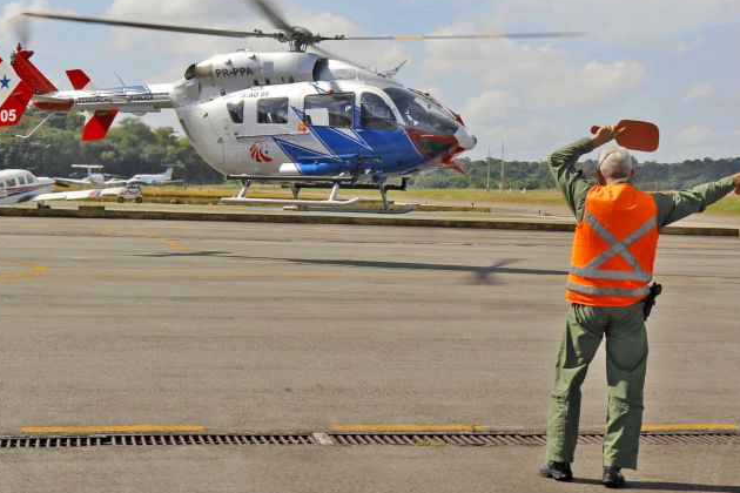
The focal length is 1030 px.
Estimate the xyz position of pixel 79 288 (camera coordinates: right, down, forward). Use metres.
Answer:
(-4.03, 0.58, 14.44)

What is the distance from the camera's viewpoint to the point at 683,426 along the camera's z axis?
7390 millimetres

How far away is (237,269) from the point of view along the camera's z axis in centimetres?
1816

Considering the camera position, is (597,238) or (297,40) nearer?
(597,238)

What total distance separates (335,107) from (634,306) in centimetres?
1868

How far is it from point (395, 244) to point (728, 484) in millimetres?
20600

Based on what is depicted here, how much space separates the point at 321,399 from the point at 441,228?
95.0 ft

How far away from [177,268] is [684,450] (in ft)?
41.1

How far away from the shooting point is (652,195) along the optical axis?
6417 millimetres

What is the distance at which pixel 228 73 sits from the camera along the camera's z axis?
25417mm

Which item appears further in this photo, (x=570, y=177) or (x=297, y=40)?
(x=297, y=40)

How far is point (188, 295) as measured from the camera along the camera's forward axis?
14109 millimetres

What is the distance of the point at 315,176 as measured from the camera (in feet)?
81.2

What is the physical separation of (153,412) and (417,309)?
637cm

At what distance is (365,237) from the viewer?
96.9 ft

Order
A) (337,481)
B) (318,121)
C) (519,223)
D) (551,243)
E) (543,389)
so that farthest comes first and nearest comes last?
(519,223) > (551,243) > (318,121) > (543,389) > (337,481)

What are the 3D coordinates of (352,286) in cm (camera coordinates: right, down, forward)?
(-26, 61, 1562)

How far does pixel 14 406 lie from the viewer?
7348 mm

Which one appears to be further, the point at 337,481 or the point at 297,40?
the point at 297,40

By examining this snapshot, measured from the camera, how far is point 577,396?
20.2 ft

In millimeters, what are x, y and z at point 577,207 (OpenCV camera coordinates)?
(1301, -247, 6457)

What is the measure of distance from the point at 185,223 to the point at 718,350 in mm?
26583

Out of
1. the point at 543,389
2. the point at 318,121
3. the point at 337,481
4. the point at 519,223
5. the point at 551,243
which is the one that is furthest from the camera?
the point at 519,223
